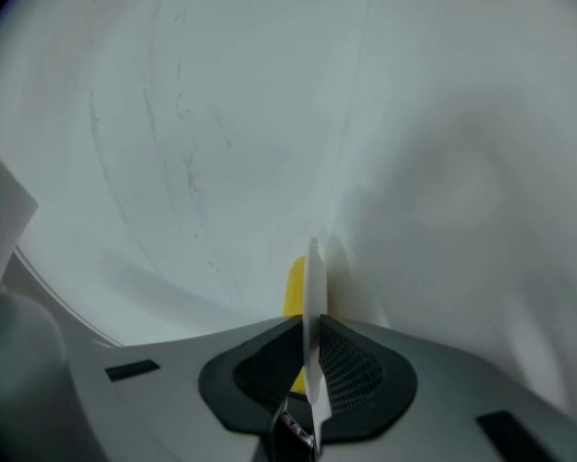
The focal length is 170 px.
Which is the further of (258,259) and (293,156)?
(258,259)

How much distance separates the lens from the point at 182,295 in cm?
33.9

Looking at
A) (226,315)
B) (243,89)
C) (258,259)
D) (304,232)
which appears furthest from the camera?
(226,315)

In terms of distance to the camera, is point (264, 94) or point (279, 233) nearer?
point (264, 94)

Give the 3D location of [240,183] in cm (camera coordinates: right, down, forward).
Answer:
(-5.5, -5.4, 18.8)

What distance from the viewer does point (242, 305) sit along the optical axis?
1.178 feet

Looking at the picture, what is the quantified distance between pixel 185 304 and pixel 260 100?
0.43 meters

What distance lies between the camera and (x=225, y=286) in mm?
312

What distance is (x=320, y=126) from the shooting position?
0.15 m

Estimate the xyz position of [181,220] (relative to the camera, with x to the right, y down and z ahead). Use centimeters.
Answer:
(-14.9, -1.4, 21.9)

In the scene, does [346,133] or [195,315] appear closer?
[346,133]

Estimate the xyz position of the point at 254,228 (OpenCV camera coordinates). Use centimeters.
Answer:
(-4.6, -0.3, 22.7)

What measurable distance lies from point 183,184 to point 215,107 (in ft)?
0.31

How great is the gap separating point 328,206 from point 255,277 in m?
0.18

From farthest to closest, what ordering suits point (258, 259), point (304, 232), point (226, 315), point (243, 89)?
point (226, 315)
point (258, 259)
point (304, 232)
point (243, 89)

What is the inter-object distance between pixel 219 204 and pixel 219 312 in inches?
11.85

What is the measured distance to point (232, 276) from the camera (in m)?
0.29

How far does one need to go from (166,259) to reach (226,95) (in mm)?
269

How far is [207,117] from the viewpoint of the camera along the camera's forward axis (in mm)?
144

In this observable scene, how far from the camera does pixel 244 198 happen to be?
7.86 inches

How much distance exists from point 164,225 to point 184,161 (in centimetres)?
10.6

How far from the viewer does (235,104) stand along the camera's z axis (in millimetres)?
138

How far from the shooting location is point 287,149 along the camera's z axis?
164 mm
